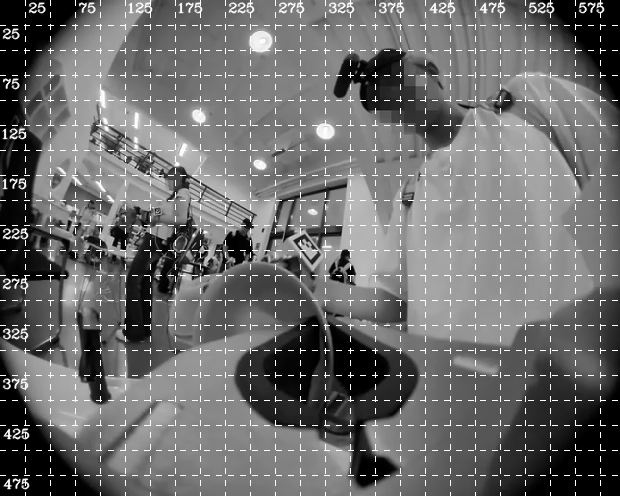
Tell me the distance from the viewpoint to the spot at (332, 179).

The camera is 4.90m from the spot at (332, 179).

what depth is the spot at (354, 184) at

4.39m from the camera.

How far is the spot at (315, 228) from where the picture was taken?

Roughly 4.99m from the viewpoint.

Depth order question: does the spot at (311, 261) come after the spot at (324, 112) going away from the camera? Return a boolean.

False

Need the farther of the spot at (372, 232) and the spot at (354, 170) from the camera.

The spot at (354, 170), it's more distant.

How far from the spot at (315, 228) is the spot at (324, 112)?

3.74m

